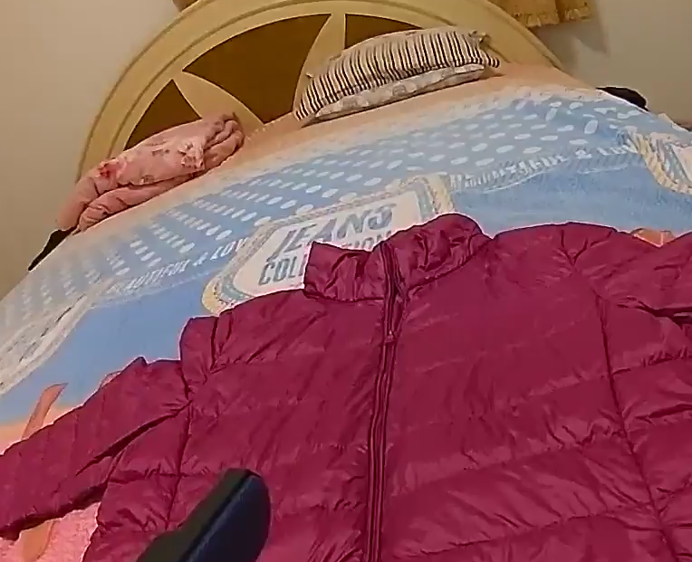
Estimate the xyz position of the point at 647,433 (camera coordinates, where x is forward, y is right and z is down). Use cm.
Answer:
(22.7, 14.0, 7.3)

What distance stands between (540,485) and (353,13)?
5.697 feet

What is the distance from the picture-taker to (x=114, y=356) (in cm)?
59.5

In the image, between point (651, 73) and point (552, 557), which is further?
point (651, 73)

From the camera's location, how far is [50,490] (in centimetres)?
37.4

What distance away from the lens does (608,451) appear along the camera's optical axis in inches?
8.98

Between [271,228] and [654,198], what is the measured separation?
0.515 meters

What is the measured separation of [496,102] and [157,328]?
79.2 centimetres

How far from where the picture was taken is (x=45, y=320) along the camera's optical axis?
0.841 metres

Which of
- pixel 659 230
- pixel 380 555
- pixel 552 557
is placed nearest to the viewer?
pixel 552 557

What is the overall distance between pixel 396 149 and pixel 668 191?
541 mm

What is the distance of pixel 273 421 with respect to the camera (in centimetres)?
34.9

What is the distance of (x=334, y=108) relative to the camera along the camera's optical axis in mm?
1508

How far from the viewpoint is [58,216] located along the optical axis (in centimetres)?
155.6

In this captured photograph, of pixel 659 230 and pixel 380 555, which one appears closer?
pixel 380 555

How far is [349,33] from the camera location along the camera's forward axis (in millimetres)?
1701

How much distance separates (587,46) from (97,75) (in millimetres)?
1802

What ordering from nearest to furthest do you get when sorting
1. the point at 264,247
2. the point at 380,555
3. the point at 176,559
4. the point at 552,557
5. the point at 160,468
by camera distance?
1. the point at 176,559
2. the point at 552,557
3. the point at 380,555
4. the point at 160,468
5. the point at 264,247

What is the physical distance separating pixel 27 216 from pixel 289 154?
60.71 inches

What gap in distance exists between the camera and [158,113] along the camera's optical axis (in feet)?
6.255

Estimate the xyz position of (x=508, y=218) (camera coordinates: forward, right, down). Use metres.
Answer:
(0.571, 0.172, -0.068)

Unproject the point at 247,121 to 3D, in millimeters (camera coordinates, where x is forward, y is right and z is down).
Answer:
(1880, -365, -550)

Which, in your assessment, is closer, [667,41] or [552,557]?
[552,557]
